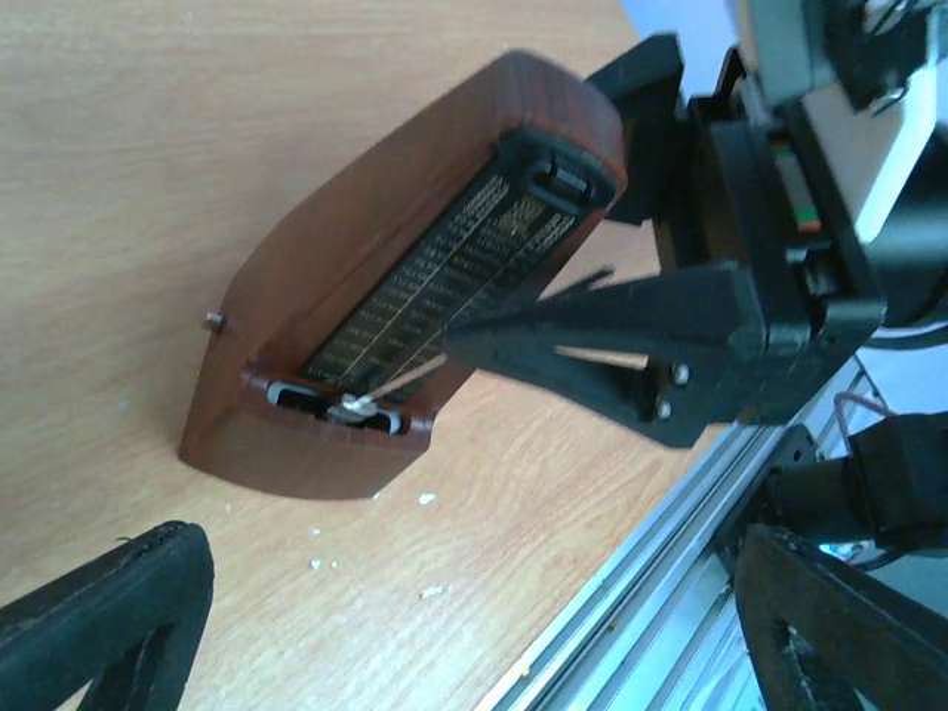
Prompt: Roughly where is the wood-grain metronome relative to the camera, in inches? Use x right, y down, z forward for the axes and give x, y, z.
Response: (-0.1, -1.3, 5.8)

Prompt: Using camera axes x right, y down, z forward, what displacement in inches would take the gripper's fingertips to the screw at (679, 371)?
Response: (2.1, -1.1, 2.2)

